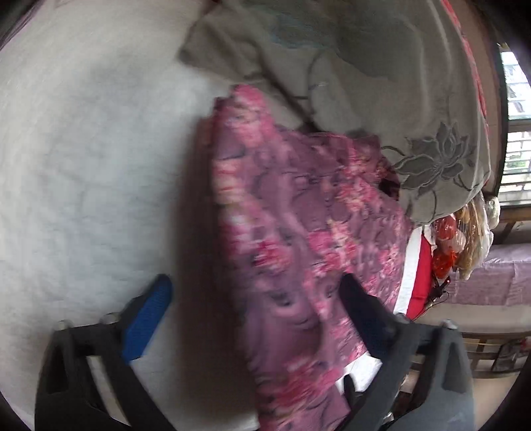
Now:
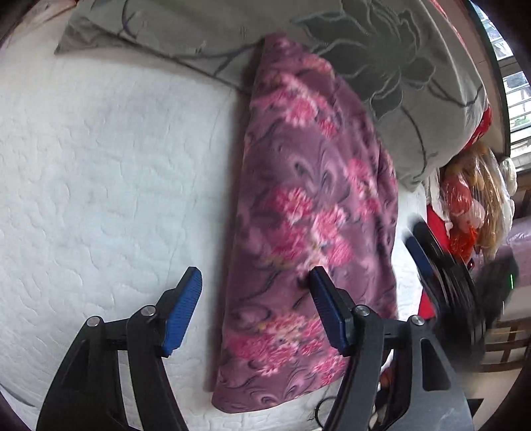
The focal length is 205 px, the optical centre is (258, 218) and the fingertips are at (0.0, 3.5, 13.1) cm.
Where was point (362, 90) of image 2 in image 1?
[418, 181]
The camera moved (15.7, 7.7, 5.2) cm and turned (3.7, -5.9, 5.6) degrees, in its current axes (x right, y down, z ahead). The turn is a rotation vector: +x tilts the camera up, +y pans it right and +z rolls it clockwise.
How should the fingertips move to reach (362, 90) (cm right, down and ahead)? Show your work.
In image 1: (418, 181)
Lens distortion: too large to triangulate
Depth: about 17.9 cm
Right of the camera: about 12.0 cm
Down from the camera: about -14.7 cm
From the fingertips = (right, down, depth) - fingertips = (12.0, -14.7, 17.9) - (0.0, 3.5, 13.1) = (12.0, -18.2, 4.8) cm
Is that point where the fingertips would close? no
